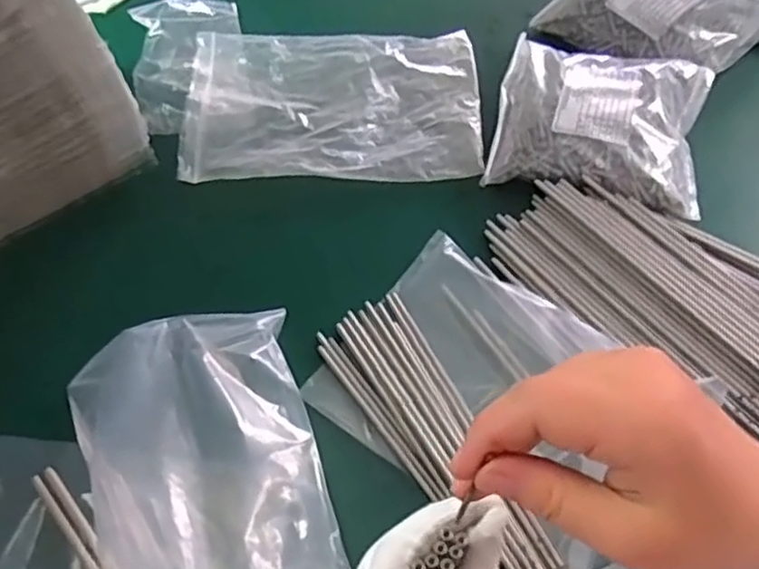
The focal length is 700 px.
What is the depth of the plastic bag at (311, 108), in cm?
70.8
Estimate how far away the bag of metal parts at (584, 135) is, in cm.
66.6
